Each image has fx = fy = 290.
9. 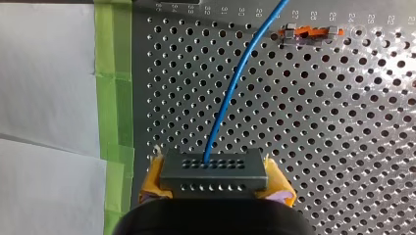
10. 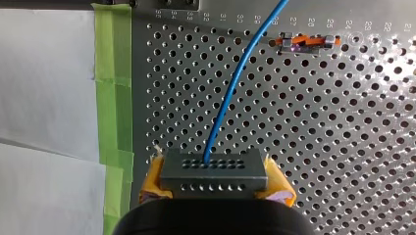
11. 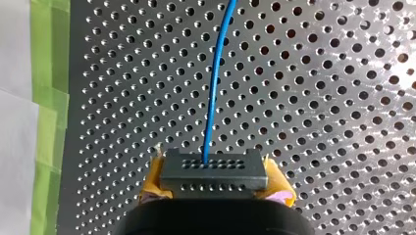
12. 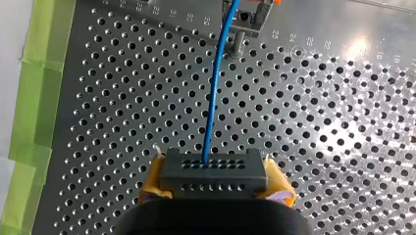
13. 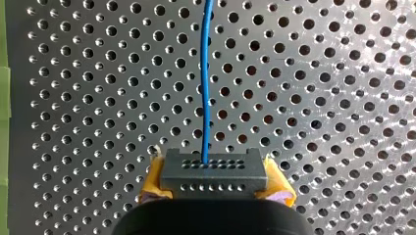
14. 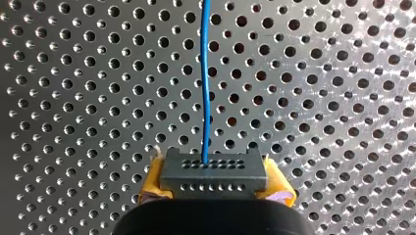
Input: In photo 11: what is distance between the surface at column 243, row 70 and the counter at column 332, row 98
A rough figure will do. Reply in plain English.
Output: Around 4 inches, point to point.
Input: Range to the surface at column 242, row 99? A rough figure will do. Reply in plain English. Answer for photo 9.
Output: 14 inches from the camera.
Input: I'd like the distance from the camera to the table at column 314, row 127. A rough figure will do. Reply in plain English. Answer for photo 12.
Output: It's about 14 inches away.
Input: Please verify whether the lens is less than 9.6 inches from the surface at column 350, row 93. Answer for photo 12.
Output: no
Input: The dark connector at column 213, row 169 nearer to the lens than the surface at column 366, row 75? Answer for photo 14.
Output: yes
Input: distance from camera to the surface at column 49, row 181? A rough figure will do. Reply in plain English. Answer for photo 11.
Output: The surface at column 49, row 181 sits about 16 inches away.
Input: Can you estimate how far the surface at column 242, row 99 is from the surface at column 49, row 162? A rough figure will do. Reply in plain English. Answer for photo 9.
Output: The distance is about 12 inches.
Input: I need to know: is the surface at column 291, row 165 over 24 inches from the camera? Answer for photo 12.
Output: no
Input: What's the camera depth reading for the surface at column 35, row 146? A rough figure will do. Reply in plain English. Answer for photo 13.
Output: About 11 inches.
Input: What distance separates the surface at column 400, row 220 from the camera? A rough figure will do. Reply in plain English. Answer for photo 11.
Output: It's about 12 inches away.
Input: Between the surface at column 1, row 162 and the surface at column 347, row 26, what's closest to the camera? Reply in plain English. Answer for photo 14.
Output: The surface at column 347, row 26 is closer to the camera.
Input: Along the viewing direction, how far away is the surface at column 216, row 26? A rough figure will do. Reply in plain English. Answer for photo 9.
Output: It's about 14 inches away.
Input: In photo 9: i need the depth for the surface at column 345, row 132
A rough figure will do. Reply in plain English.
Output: That's 14 inches.
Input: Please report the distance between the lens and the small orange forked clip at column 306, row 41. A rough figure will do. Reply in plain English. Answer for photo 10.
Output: I'd estimate 7 inches.
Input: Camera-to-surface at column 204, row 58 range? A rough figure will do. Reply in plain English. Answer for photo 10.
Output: About 15 inches from the camera.
